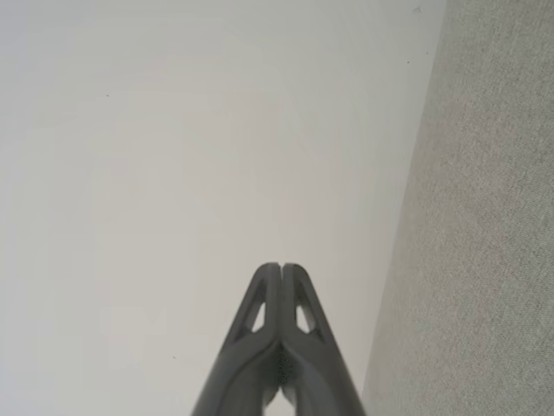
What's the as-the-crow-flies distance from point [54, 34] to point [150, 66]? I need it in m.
around 0.117 metres
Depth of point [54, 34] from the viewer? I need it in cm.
around 50.4 centimetres
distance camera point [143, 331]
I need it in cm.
around 64.3 centimetres
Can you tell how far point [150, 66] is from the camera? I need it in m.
around 0.527 metres
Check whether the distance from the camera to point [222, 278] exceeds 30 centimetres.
yes
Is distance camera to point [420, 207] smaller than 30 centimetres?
no
